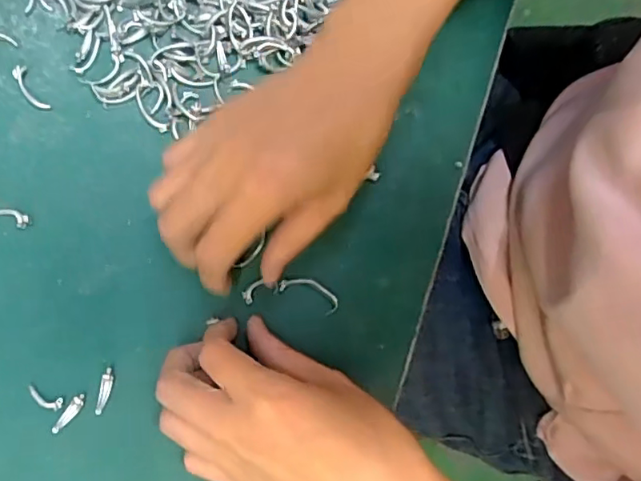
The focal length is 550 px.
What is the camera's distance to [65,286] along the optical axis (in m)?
0.277

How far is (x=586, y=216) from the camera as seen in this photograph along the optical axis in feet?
0.873

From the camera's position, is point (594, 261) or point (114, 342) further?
point (114, 342)

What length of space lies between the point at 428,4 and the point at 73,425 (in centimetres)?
26.4

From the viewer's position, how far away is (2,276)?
0.275m

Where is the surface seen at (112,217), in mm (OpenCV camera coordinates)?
(-116, -13, 289)

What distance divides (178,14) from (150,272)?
15.6cm

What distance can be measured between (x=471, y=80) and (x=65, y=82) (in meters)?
0.244

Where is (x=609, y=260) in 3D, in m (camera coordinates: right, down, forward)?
(0.117, 0.008, 0.248)

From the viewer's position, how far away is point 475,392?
1.347 ft

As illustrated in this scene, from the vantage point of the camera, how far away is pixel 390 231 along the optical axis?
0.311 meters

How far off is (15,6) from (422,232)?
0.277 m

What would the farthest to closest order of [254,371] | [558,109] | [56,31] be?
[558,109] > [56,31] > [254,371]

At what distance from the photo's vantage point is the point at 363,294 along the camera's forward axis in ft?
0.996

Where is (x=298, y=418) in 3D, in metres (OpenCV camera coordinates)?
(-0.010, 0.073, 0.225)

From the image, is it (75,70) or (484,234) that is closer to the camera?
(75,70)

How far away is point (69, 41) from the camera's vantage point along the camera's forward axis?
305 mm

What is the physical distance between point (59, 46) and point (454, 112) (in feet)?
0.788

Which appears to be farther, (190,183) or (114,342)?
(114,342)

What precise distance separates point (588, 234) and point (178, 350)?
19.5 cm

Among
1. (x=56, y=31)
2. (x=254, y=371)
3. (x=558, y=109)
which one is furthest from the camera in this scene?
(x=558, y=109)

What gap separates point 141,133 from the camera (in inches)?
11.91

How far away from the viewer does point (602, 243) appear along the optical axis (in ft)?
0.835
